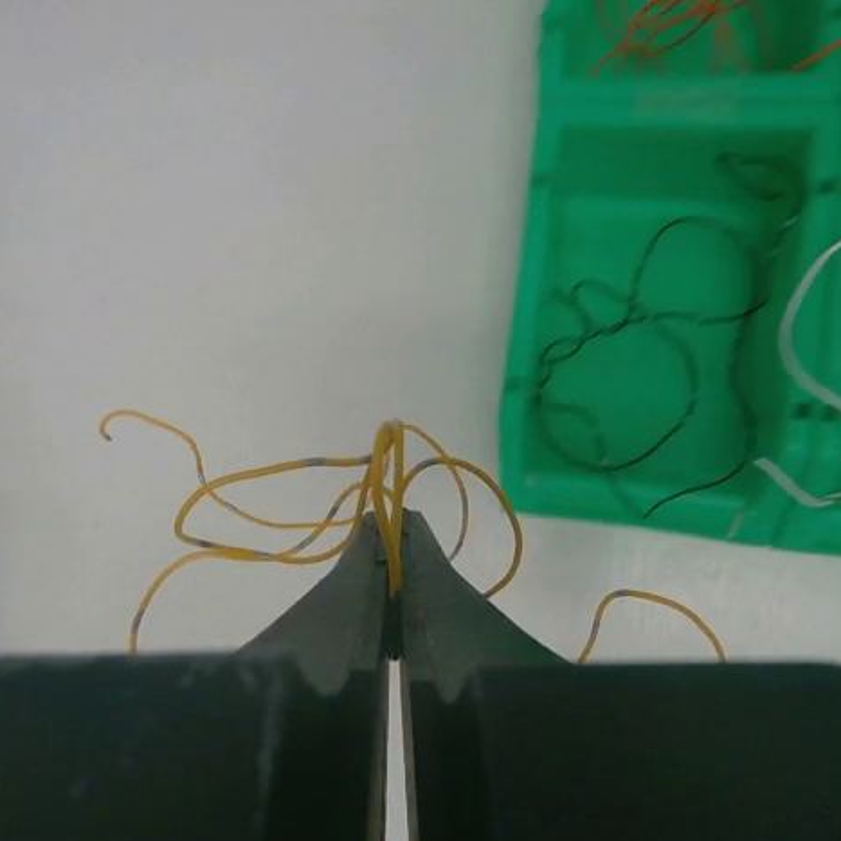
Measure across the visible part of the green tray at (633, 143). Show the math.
True size ≈ 19.2 cm
Edges: (734, 538), (761, 71)
Apparent size = √((761 − 734)² + (538 − 71)²) = 468 px
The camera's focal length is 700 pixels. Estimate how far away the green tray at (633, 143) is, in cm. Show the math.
Distance from the camera = focal length × true size ÷ apparent size = 700 × 19.2 ÷ 468 = 28.7 cm
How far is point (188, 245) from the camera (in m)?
0.428
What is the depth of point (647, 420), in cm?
34.9
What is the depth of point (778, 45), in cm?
30.6
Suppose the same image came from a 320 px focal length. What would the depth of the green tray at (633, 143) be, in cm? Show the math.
Distance from the camera = focal length × true size ÷ apparent size = 320 × 19.2 ÷ 468 = 13.1 cm
